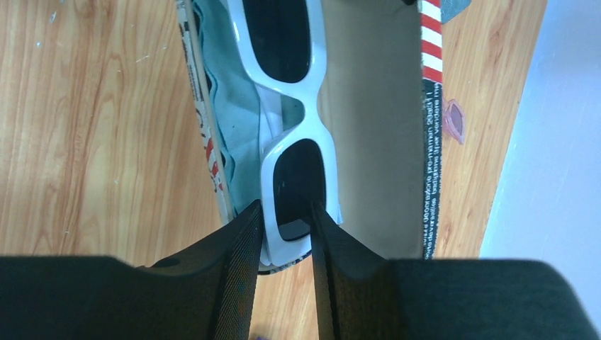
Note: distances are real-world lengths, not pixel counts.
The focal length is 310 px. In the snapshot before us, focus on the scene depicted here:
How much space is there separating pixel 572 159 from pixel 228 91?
2.041 ft

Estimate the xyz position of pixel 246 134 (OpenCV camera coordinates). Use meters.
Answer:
(-0.022, -0.015, 0.131)

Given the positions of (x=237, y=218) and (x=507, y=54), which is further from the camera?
(x=507, y=54)

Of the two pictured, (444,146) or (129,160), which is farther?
(444,146)

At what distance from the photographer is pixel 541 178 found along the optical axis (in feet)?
1.76

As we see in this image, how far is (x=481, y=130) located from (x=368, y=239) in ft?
1.44

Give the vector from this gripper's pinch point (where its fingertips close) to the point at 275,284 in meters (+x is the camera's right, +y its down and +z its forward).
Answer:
(-0.015, 0.091, 0.140)

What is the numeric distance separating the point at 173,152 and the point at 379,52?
154mm

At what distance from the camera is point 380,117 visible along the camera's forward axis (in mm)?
123

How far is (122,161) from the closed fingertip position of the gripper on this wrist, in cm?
11.7

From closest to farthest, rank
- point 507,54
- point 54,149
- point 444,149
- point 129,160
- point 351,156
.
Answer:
point 351,156
point 54,149
point 129,160
point 444,149
point 507,54

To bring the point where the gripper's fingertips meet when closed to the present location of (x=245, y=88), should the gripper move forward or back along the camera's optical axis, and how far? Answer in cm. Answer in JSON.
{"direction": "back", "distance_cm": 2.2}

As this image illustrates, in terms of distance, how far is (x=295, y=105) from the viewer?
13.5 centimetres

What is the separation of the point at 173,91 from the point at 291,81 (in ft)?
0.36

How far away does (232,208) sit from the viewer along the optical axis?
0.13m

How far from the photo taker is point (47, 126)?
6.60 inches

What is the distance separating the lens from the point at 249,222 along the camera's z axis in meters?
0.11

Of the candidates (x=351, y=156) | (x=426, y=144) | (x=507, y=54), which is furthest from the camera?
(x=507, y=54)

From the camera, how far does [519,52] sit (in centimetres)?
51.7

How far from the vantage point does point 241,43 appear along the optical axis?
0.12m

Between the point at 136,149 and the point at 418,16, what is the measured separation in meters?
0.18

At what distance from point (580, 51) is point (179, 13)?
0.68 metres

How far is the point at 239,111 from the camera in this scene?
0.13 metres

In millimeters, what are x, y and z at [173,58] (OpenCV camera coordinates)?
(-81, -72, 200)

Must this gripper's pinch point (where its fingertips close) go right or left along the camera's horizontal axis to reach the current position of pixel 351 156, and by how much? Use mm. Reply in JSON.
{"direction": "right", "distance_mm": 31}

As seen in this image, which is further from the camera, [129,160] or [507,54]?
[507,54]

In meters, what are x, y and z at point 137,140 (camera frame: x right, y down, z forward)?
(-0.104, -0.018, 0.196)
